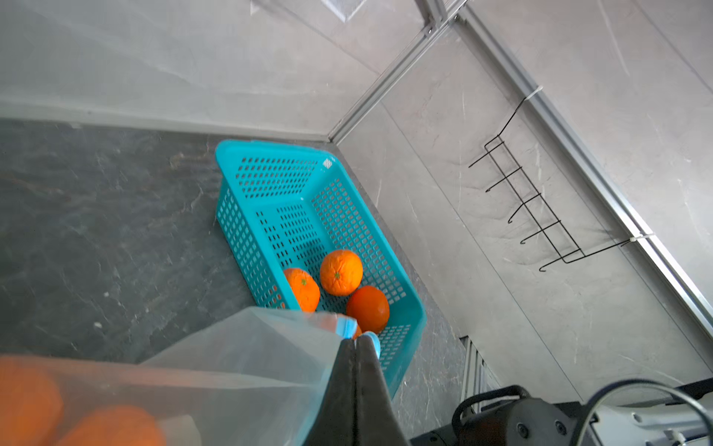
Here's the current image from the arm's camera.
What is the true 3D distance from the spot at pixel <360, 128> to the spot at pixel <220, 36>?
around 50cm
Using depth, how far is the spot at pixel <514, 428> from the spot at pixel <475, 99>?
around 67cm
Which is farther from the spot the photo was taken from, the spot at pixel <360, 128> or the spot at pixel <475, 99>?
the spot at pixel <360, 128>
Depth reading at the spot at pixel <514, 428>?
around 15cm
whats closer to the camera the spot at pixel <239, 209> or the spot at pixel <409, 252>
the spot at pixel <239, 209>
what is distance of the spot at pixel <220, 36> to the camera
around 36cm
